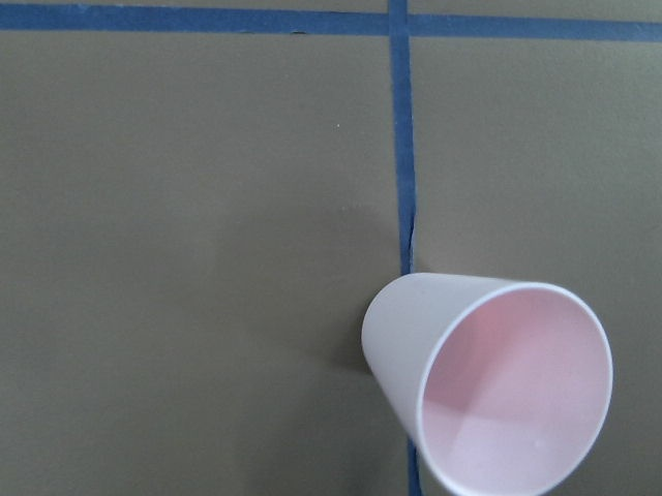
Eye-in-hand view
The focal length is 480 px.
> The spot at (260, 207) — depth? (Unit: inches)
8.6 inches.
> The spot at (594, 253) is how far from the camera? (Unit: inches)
10.7 inches.
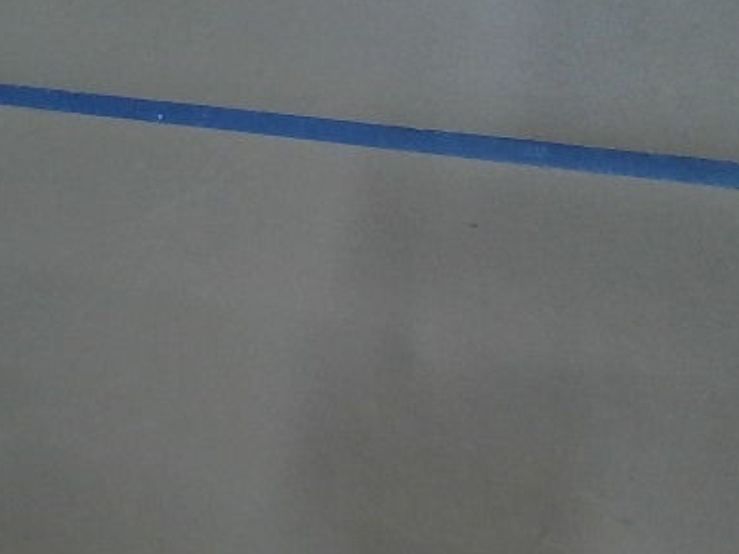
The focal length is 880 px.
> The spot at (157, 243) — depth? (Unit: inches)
15.5 inches.
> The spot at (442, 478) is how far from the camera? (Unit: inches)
14.0 inches.
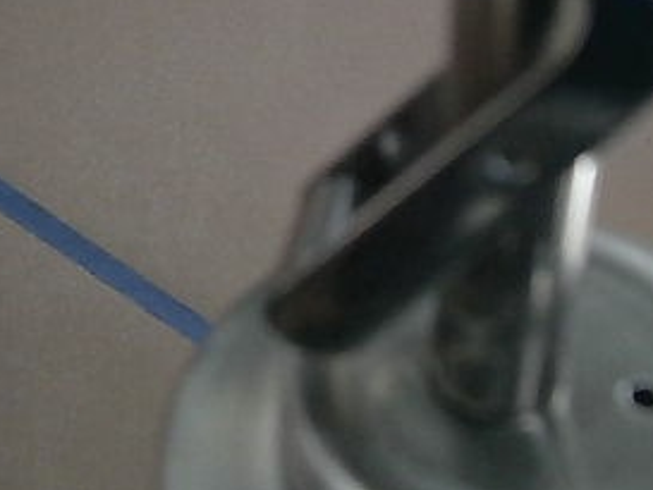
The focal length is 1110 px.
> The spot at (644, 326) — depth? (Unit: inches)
5.9 inches.
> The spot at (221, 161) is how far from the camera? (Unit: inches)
16.1 inches.
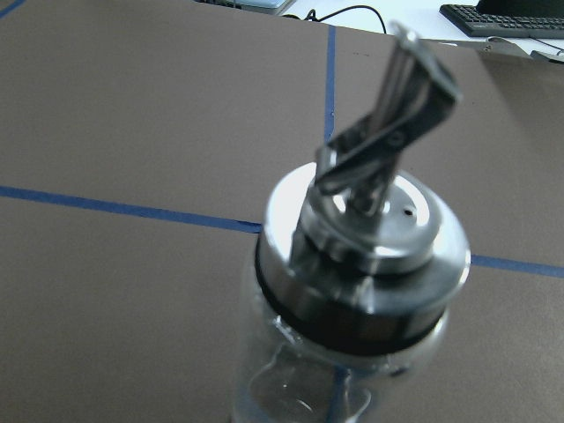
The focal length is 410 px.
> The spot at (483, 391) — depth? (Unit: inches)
9.7 inches.
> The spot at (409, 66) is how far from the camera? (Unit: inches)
3.5 inches.
